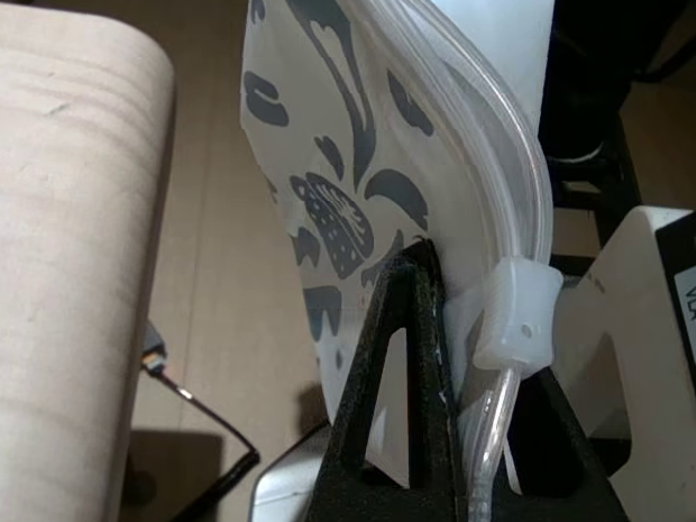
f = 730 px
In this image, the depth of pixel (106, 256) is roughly 0.315 m.
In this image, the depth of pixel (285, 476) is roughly 0.752 m.
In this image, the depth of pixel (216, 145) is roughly 1.330 m.
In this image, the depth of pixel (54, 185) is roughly 0.322 m.
